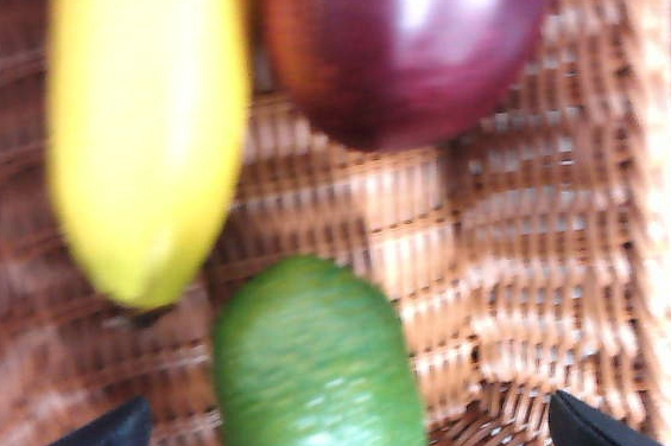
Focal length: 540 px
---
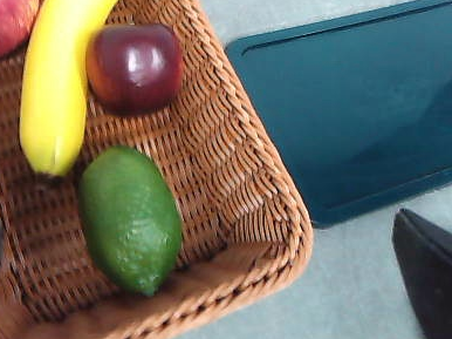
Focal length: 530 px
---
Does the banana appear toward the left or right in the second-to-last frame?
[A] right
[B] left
B
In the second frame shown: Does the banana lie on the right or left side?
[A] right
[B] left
B
